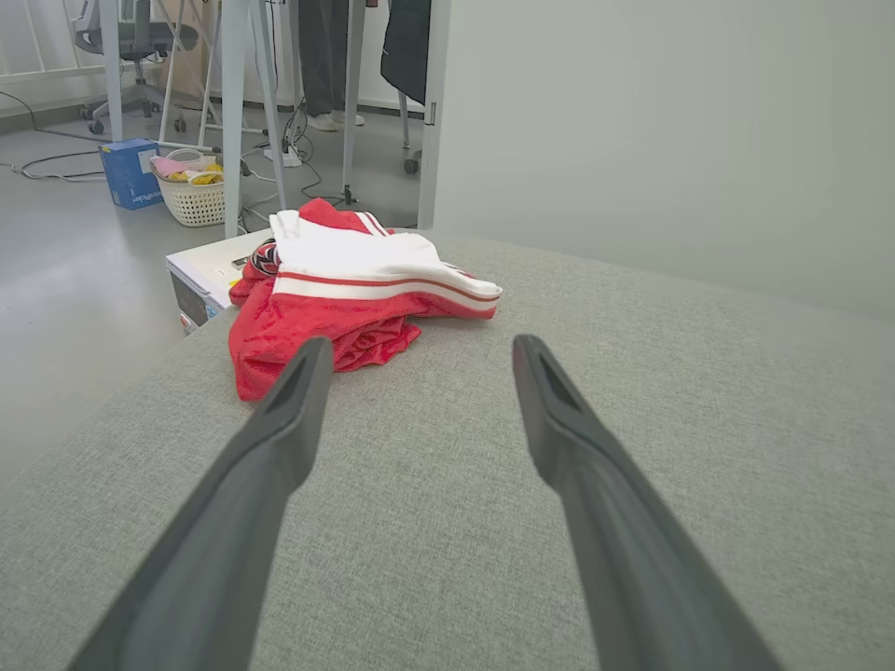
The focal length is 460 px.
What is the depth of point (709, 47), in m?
0.501
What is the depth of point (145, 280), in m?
1.122
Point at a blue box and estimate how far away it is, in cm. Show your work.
Location: (125, 155)
Edge pixels: (126, 140), (140, 207)
Size in the image = √((140 − 126)² + (207 − 140)²) = 68 px
Physical size ≈ 19.5 cm
Distance = focal length × physical size ÷ size in the image = 460 × 19.5 ÷ 68 = 131.9 cm
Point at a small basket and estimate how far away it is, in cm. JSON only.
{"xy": [191, 198], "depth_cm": 122.0}
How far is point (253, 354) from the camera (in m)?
0.245
